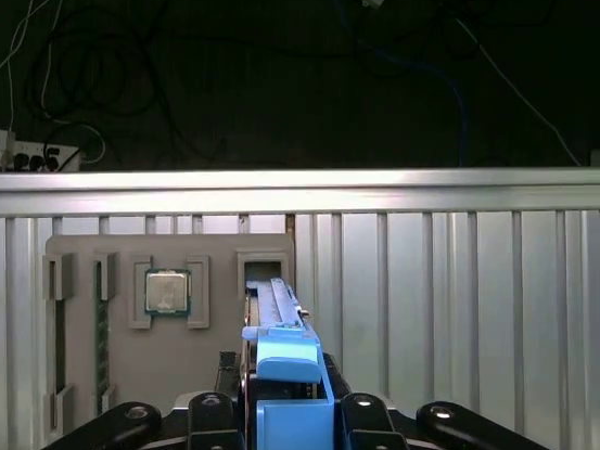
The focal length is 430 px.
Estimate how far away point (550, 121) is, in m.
1.232
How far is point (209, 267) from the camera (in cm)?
35.9
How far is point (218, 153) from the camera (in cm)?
120.1
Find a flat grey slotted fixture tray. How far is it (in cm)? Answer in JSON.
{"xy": [167, 373], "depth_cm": 35.8}
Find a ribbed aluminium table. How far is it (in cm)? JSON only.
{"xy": [448, 320], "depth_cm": 37.3}
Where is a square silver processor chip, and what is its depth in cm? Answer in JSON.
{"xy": [167, 293], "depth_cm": 34.7}
